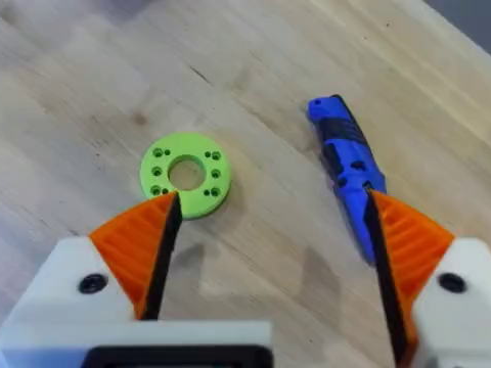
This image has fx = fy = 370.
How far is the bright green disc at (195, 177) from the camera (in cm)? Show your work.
Physical size ~ 9.1 cm
Edges: (147, 150), (226, 195)
Apparent size = sqrt((226 - 147)**2 + (195 - 150)**2) = 91 px
Distance from the camera = focal length * physical size / apparent size = 370 * 9.1 / 91 = 37.0 cm
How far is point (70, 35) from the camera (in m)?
0.404
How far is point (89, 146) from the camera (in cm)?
38.0
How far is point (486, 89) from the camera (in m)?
0.532
